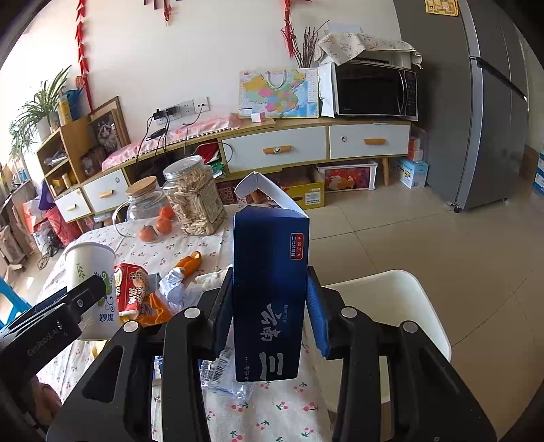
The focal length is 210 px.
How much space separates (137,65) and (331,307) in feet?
4.719

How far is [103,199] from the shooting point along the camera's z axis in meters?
0.927

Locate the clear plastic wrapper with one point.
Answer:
[223,374]

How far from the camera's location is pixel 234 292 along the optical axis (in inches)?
4.01

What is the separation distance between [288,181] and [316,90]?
0.504 meters

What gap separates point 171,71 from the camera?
0.844 meters

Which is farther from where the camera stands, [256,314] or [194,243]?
[194,243]

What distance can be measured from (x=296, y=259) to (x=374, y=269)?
0.669 meters

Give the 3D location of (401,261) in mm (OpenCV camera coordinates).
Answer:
(477, 148, 659)

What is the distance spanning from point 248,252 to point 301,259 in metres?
0.027

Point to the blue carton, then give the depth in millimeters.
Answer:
(269, 289), 104 millimeters

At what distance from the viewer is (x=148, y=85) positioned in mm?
863

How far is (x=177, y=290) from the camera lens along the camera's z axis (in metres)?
0.226

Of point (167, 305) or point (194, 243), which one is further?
point (194, 243)

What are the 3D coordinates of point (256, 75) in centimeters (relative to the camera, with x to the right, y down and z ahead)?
(-8.3, -76.8, 90.6)

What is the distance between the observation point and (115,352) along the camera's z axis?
0.157ft

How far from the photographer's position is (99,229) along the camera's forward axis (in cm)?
51.9

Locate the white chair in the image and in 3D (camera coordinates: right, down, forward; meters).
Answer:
(391, 306), at (0.254, 0.180, 0.368)

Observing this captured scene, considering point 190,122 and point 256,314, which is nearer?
point 256,314

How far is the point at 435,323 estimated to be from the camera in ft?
0.772
